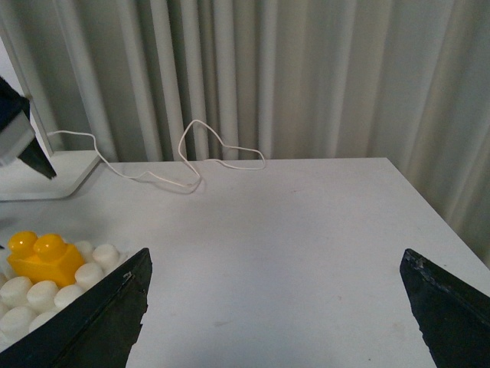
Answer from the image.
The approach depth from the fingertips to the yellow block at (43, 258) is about 5.8 in.
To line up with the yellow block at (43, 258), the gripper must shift left.
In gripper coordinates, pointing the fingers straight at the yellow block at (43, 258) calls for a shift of 8.2 in left and 5.6 in down.
